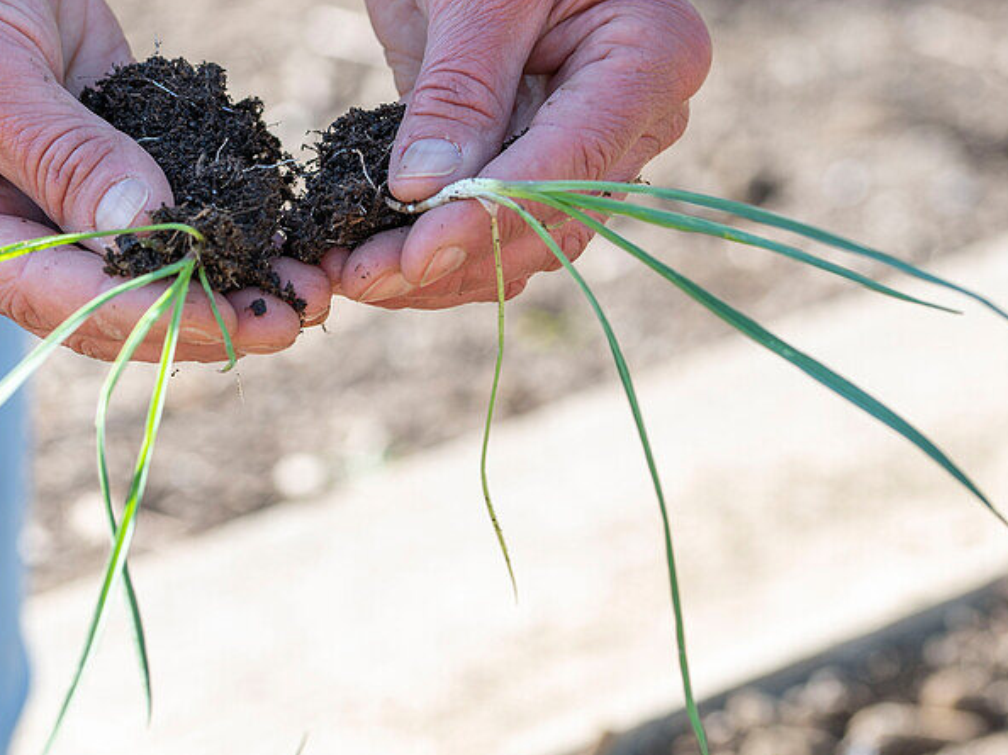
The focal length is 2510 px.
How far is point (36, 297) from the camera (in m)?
0.531
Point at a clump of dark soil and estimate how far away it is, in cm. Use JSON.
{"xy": [243, 175], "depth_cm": 56.8}
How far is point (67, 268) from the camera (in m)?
0.528
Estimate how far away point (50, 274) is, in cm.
52.8
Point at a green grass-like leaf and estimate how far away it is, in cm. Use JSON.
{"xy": [803, 231], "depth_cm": 50.9}
